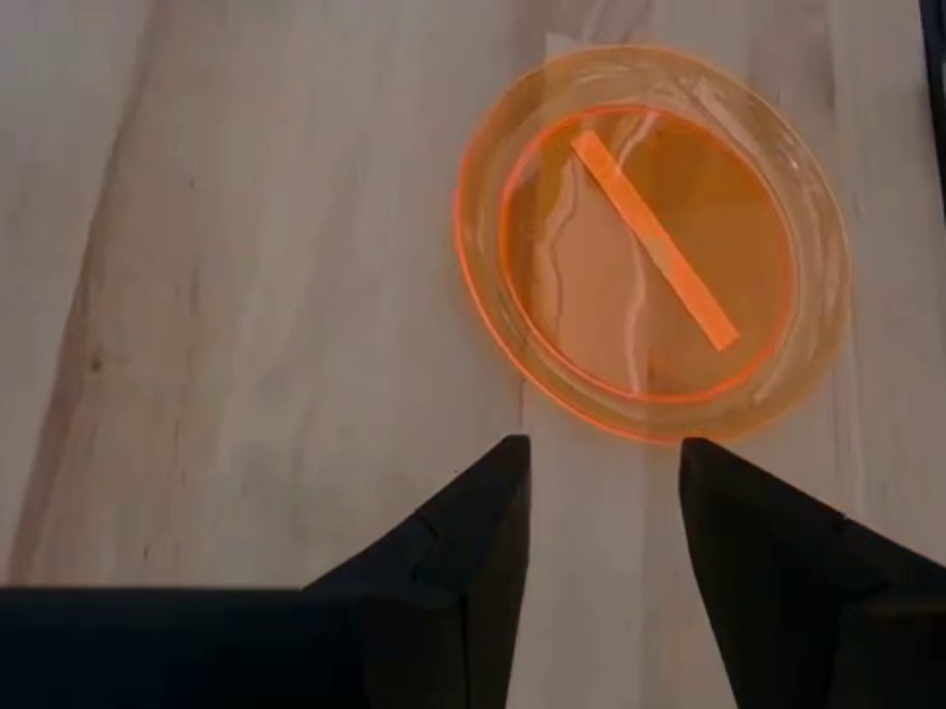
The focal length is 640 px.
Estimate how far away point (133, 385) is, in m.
0.184
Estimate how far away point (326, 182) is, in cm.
21.5
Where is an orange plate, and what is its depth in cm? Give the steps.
Pixel: (655, 262)
Edge pixels: (504, 96), (800, 393)
Size in the image = sqrt((800 - 504)**2 + (393 - 96)**2) = 419 px
True size ~ 15.9 cm
Distance from the camera = focal length * true size / size in the image = 640 * 15.9 / 419 = 24.3 cm
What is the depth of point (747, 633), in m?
0.079
